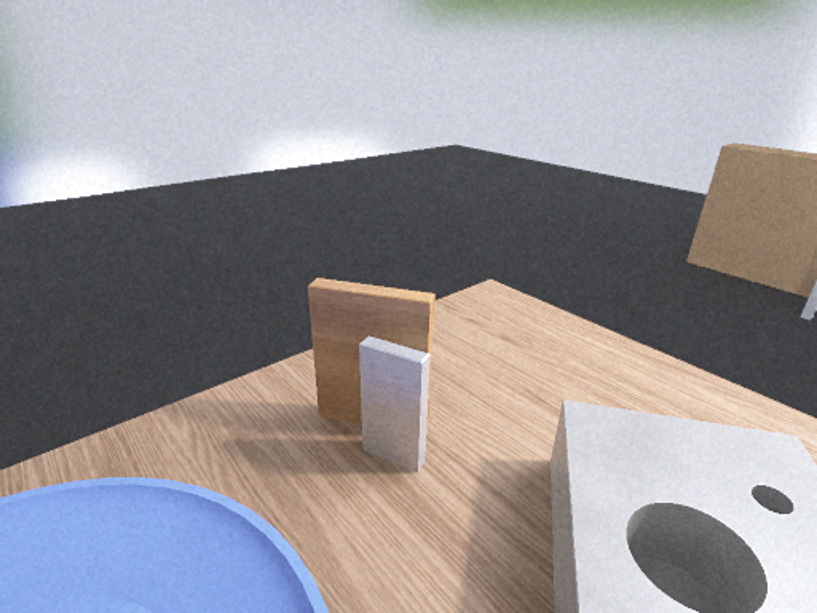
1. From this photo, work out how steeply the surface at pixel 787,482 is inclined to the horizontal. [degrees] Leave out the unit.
0
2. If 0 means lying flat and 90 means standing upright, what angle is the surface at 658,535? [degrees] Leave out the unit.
90
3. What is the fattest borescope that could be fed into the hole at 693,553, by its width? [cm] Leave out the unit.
5.0
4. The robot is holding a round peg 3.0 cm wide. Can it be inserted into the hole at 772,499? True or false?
false
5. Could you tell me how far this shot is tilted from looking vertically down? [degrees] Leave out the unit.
62
